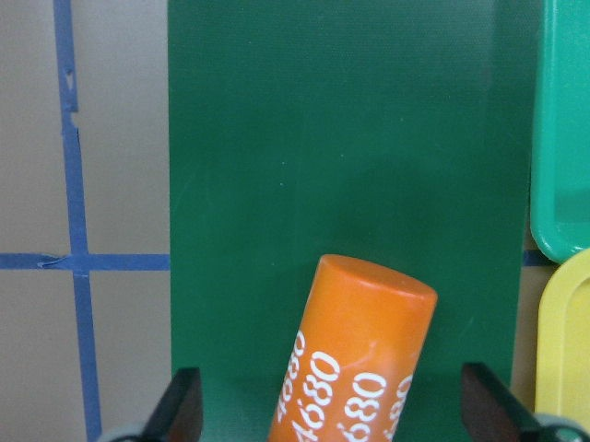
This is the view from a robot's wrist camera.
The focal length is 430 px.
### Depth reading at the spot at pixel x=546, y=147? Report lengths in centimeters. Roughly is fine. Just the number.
22

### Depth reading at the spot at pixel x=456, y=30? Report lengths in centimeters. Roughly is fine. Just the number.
17

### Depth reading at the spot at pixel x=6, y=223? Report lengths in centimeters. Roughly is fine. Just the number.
25

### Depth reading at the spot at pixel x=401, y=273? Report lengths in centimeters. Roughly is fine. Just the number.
18

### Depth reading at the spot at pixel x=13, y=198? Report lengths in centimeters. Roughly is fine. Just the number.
25

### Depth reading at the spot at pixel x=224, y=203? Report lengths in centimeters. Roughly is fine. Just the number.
18

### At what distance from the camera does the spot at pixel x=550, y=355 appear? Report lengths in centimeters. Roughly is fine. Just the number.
23

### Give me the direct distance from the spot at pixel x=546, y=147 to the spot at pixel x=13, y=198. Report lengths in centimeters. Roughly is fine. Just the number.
30

